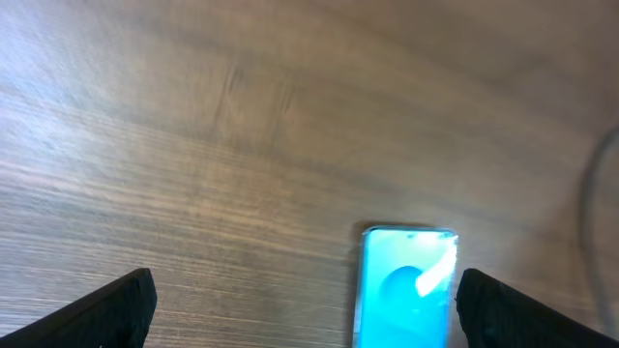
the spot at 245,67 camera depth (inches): 7.5
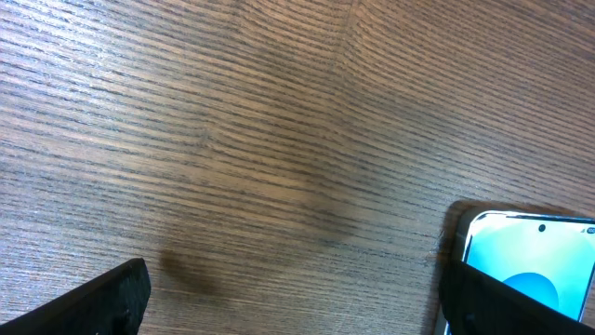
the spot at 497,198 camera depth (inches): 5.2
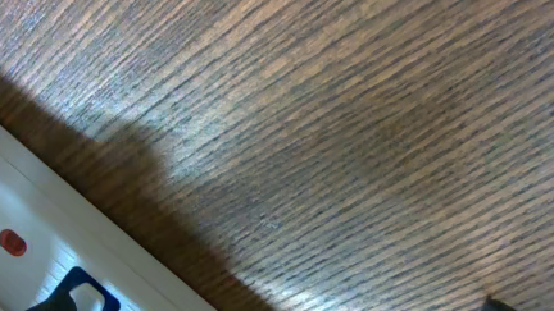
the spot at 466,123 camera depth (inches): 3.3
